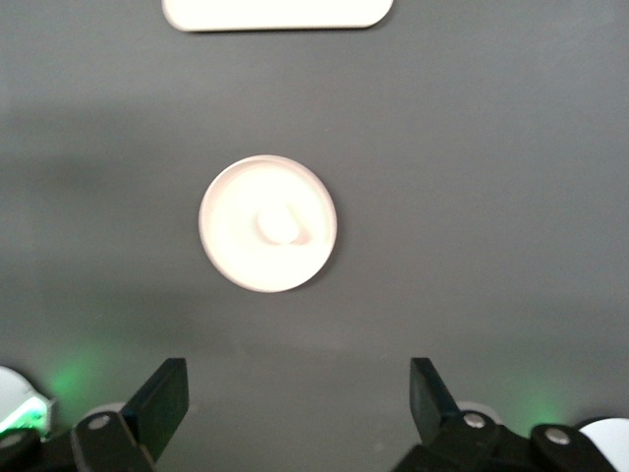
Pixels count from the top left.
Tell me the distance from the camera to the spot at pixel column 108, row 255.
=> 61.4 cm
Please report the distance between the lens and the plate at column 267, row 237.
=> 53.8 cm
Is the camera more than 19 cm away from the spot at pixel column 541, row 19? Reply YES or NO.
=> YES
